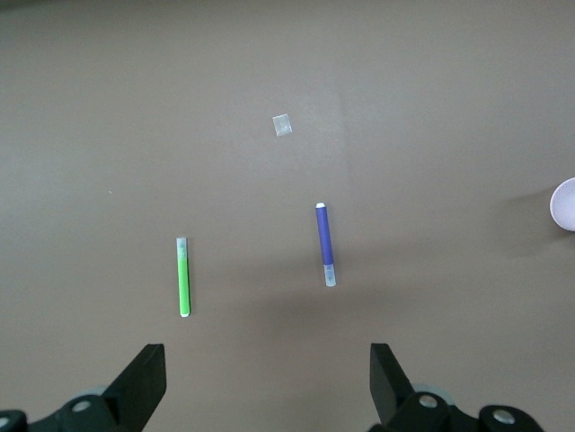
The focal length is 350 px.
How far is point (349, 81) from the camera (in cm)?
52.2
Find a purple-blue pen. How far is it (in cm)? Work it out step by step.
Pixel: (320, 207)
Edges: (320, 202), (331, 286)
Span in the image = √((331 - 320)² + (286 - 202)²) = 85 px
True span ≈ 13.5 cm
Distance = focal length · true span / span in the image = 350 · 13.5 / 85 = 55.6 cm
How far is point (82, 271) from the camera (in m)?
0.591
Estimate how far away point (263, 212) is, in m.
0.555
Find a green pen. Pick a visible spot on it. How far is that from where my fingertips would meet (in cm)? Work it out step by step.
Where the fingertips would meet: at (268, 351), depth ≈ 16.4 cm
Green pen: at (181, 242), depth ≈ 56.8 cm
Ahead = object depth - fingertip depth = 56.8 - 16.4 = 40.4 cm
Right of the fingertips ≈ -16.8 cm
Down from the fingertips ≈ -2.5 cm
Distance = √(ahead² + right² + down²) = √(40.4² + (-16.8)² + (-2.5)²) = 43.8 cm
